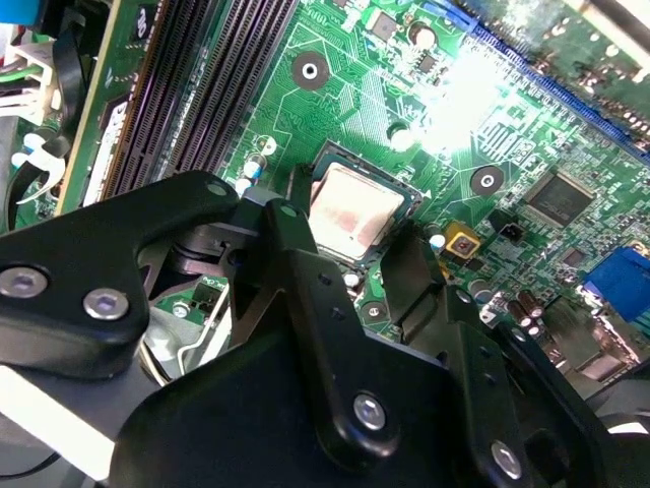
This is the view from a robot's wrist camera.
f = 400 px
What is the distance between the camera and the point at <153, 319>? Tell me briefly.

It's roughly 202mm from the lens.

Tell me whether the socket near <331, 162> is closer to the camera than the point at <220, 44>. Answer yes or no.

No

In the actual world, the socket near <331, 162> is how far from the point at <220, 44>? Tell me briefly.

About 51mm apart.

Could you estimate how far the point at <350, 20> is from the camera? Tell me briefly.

The depth is 121mm.

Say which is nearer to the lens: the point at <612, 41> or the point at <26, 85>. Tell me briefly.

It looks like the point at <612, 41> is nearer.

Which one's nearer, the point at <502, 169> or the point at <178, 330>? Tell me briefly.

The closer one is the point at <502, 169>.

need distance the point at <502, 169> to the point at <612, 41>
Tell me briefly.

Just about 91mm.

